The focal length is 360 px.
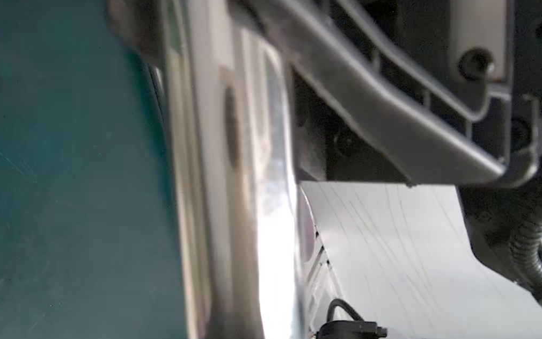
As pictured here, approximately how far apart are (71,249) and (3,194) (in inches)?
2.40

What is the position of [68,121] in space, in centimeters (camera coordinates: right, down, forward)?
(-17.2, -3.8, 29.2)

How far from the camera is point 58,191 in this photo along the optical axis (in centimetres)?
26.9

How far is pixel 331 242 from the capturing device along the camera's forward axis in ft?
2.24

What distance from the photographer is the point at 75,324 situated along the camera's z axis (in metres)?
0.26

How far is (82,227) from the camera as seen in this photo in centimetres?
27.8

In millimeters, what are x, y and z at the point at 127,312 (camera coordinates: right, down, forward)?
(-124, 115, 295)

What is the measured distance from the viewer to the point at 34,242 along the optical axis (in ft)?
0.80

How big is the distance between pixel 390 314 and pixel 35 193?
0.66m

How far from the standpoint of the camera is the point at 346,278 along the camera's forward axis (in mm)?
704

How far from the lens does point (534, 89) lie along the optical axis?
0.09 metres

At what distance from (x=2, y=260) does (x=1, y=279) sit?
11mm

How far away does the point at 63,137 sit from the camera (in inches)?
11.17

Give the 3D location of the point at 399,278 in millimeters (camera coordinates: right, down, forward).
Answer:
(230, 185, 677)

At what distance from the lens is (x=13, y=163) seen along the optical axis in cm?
24.3
